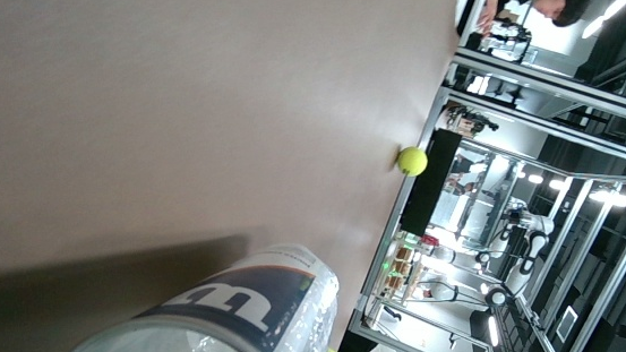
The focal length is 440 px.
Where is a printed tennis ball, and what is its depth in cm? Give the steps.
Position in the image: (412, 161)
Edges: (412, 147), (412, 176)
Apparent size = 176 - 147 = 29 px
Physical size ≈ 6.4 cm
Distance = focal length × physical size / apparent size = 440 × 6.4 / 29 = 97.1 cm
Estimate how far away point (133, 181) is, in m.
0.170
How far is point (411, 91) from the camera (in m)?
0.820
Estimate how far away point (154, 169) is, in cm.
18.1
